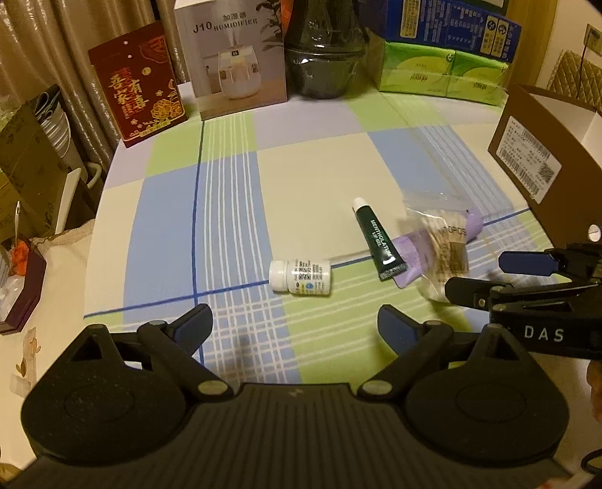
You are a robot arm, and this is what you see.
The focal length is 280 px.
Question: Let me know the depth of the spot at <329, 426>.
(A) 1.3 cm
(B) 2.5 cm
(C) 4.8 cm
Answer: C

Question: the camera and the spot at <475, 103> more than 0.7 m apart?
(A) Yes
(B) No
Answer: B

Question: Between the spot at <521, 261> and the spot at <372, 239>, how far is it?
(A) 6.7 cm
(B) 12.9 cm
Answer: B

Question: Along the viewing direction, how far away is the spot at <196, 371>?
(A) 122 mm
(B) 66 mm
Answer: B

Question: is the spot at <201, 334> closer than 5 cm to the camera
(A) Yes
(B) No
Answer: B

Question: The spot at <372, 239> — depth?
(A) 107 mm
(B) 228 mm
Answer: B

